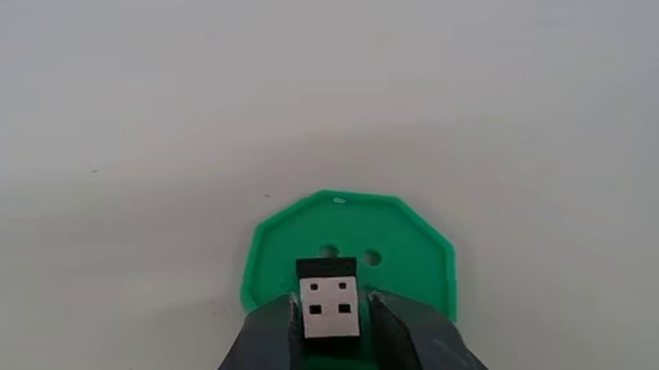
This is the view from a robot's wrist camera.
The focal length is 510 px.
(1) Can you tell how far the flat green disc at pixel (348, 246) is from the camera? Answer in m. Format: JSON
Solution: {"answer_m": 0.119}
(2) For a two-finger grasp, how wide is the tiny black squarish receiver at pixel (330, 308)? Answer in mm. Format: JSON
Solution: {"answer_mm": 11}
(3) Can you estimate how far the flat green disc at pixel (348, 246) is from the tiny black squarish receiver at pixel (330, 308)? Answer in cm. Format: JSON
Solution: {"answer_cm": 2.3}
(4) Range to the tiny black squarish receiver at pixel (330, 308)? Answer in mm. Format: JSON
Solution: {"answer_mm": 101}
